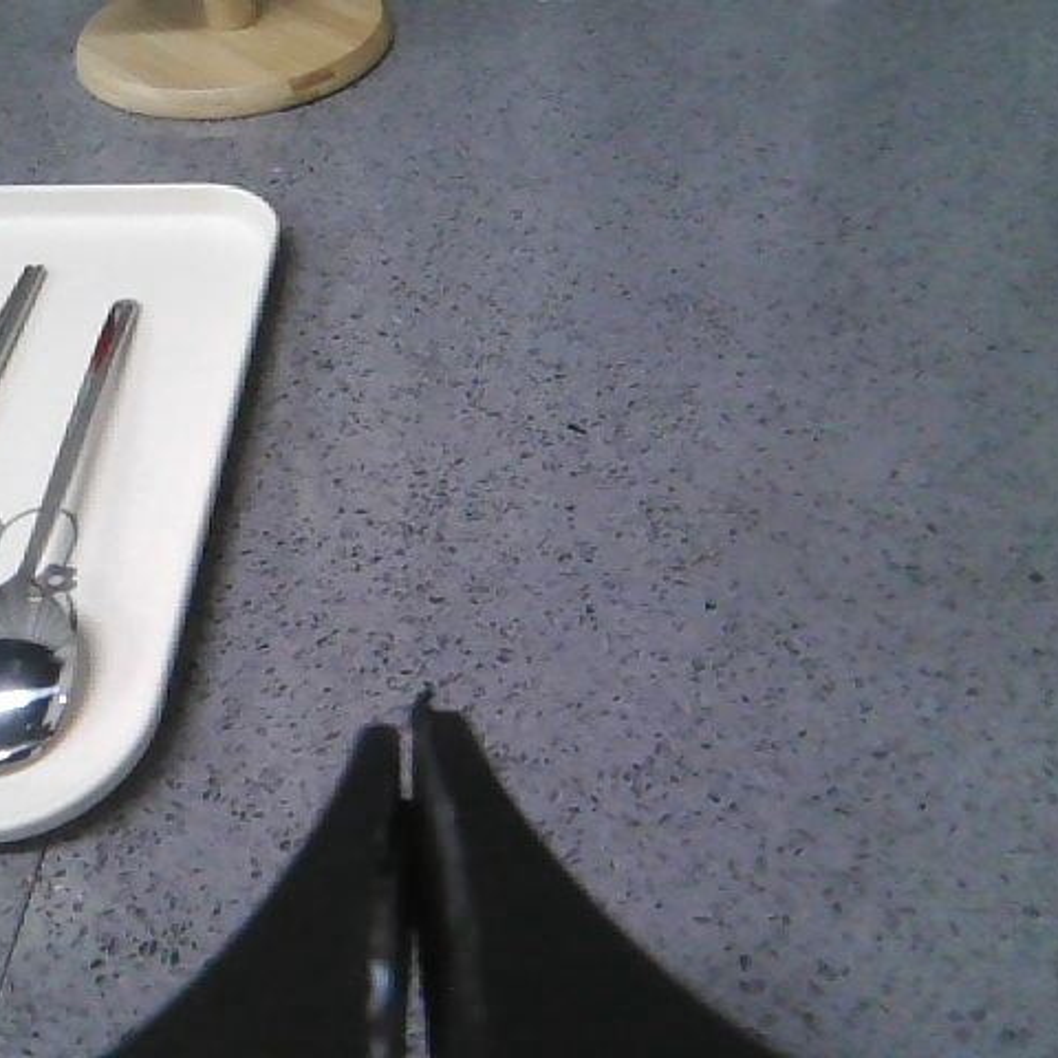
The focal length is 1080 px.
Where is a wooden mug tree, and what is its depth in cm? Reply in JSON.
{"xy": [153, 56], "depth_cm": 49.7}
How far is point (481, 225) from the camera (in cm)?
40.7
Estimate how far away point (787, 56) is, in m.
0.484
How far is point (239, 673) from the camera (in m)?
0.275
